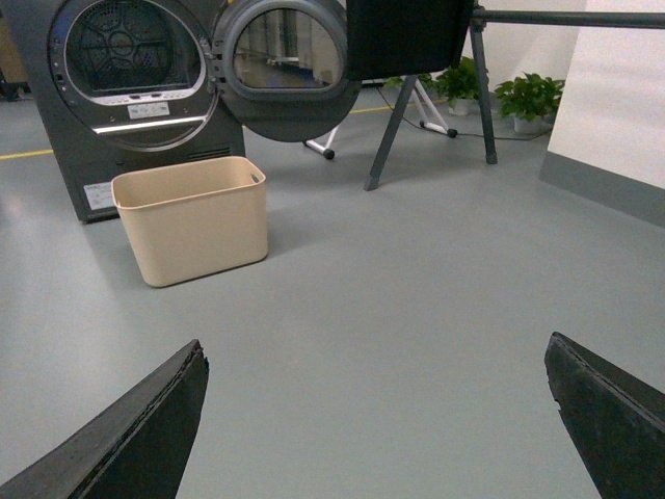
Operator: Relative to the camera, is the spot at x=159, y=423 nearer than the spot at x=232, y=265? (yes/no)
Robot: yes
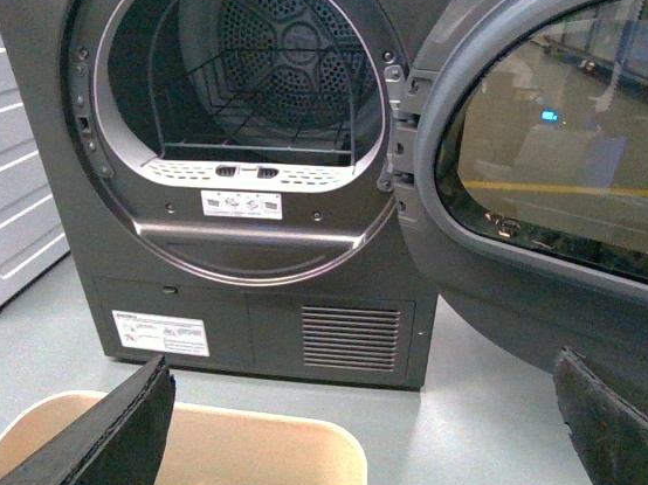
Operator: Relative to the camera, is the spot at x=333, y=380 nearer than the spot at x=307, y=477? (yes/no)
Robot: no
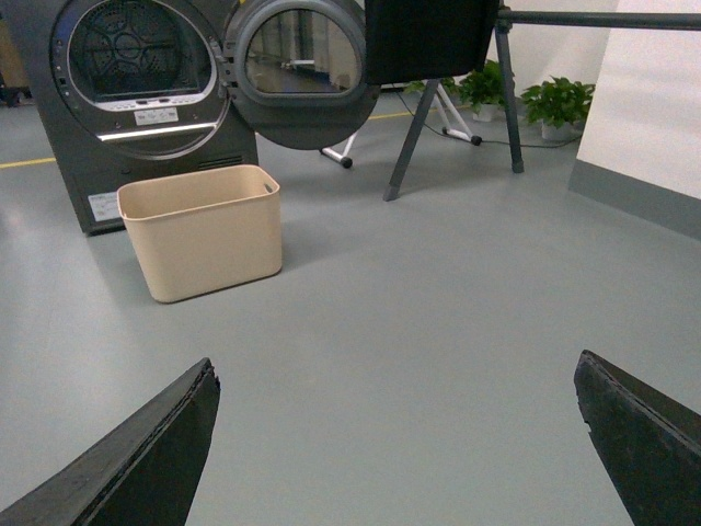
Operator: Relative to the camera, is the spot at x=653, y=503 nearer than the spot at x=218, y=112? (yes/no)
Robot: yes
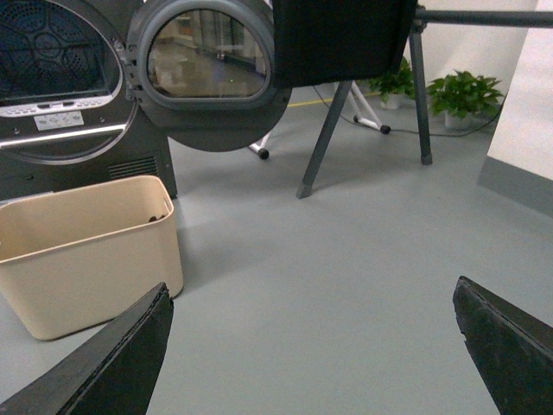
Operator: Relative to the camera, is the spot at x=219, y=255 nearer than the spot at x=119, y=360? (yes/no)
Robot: no
